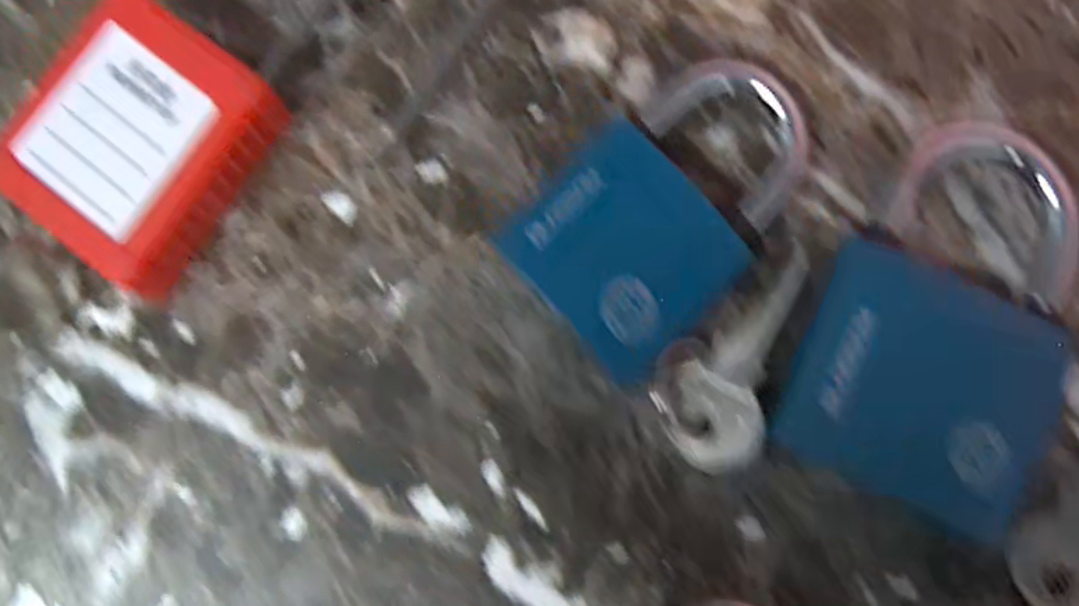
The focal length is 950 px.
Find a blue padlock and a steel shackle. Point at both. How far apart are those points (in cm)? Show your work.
Blue padlock: pixel (627, 245), depth ≈ 17.6 cm
Steel shackle: pixel (719, 77), depth ≈ 18.7 cm
Gap across the image ≈ 3.7 cm
Depth gap = 18.7 - 17.6 = 1.1 cm
Total distance = √(gap across the image² + depth gap²) = √(3.7² + 1.1²) = 3.9 cm
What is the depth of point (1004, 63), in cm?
19.2
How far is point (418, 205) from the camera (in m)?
0.194
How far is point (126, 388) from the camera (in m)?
0.192
